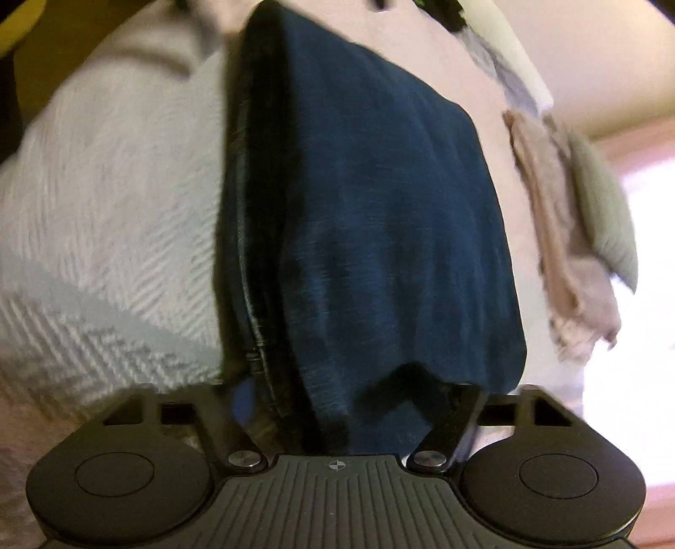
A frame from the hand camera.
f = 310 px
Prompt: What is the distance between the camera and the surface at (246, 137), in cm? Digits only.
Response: 15.0

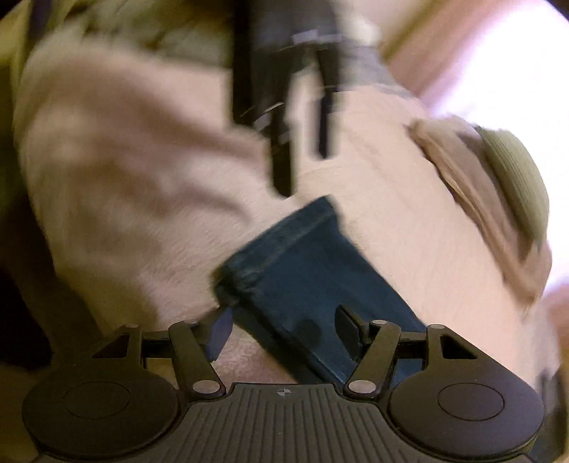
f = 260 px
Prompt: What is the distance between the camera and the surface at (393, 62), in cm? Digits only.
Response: 152.1

